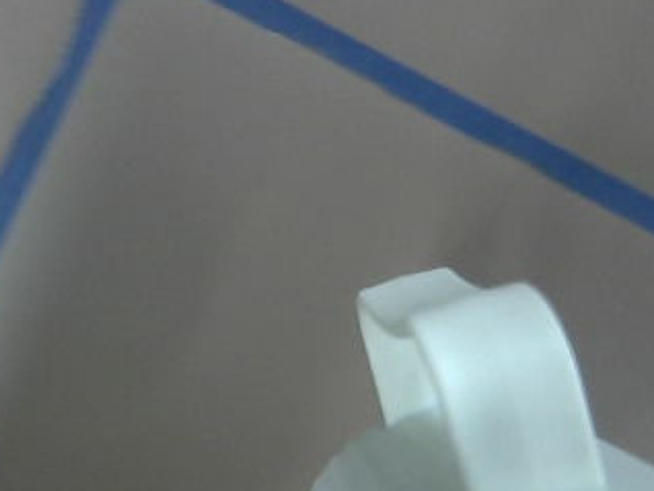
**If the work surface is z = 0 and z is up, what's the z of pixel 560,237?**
It's 0.0 in up.

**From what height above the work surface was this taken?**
The camera is at 11.3 in.

